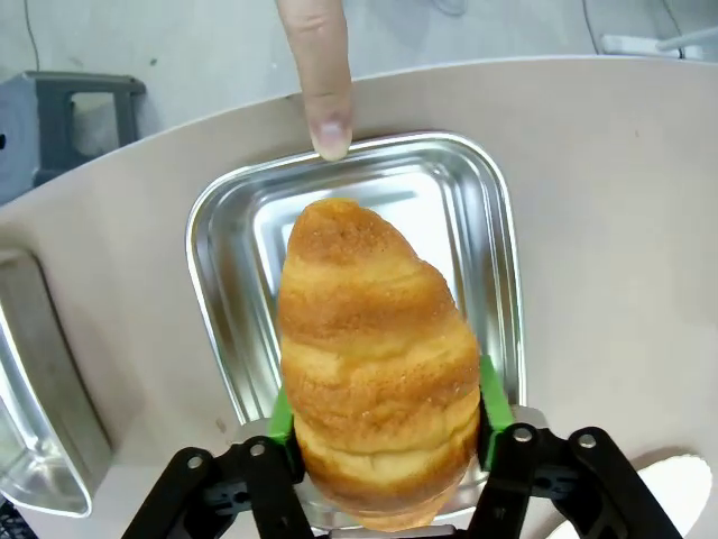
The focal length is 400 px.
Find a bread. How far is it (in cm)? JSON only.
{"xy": [379, 348], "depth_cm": 9.7}
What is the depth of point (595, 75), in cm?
17.4
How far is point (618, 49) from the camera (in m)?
0.92
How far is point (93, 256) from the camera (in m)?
0.20
